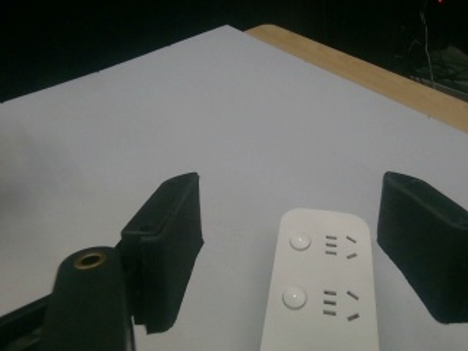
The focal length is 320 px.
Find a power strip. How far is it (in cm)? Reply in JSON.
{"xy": [321, 310], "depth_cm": 19.2}
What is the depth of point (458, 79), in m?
1.77
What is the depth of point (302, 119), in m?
0.38
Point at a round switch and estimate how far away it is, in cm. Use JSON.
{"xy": [294, 296], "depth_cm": 19.8}
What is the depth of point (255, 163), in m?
0.33
